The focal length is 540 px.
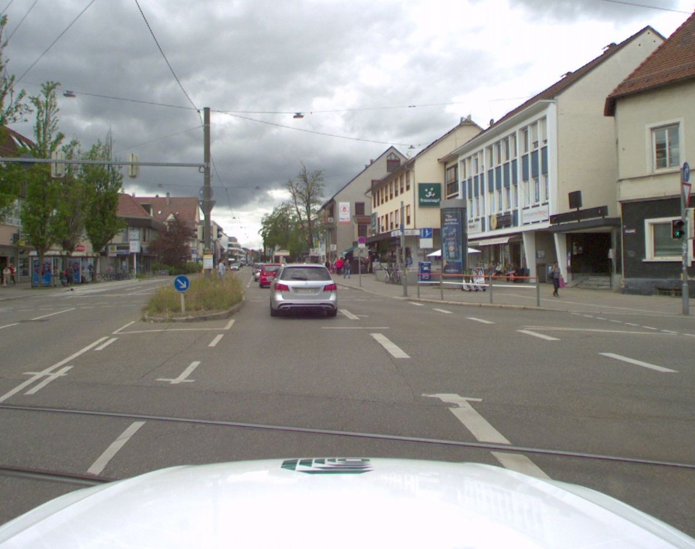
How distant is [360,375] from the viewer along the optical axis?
692cm

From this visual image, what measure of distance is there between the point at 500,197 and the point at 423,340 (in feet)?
95.6

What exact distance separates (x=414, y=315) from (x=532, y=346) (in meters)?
5.79

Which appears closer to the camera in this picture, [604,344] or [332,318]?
[604,344]

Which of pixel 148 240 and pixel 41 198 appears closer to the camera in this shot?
pixel 41 198

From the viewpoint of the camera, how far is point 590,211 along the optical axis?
26.5 m

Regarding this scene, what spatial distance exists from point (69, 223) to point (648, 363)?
141 ft

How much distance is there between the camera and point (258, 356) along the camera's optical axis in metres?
8.30

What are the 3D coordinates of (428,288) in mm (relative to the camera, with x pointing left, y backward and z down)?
(-4278, -29856, 690)

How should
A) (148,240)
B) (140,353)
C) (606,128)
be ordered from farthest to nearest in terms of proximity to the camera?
1. (148,240)
2. (606,128)
3. (140,353)

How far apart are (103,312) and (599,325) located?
13461 millimetres

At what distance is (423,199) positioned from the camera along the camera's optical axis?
46324 millimetres

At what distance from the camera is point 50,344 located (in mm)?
9675

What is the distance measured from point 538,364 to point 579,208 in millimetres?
24841

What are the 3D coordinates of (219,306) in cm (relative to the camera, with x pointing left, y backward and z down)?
(351, -1458, 85)

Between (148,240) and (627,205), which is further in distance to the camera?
(148,240)

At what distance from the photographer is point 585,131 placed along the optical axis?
3011 centimetres

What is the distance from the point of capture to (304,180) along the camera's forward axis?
74.5m

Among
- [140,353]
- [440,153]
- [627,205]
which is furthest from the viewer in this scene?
[440,153]

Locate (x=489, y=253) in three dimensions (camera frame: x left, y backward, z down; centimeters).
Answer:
(-1008, -3953, -152)

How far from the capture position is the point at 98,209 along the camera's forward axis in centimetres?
4727

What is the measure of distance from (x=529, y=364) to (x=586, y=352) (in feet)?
5.02

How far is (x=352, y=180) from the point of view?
247 feet
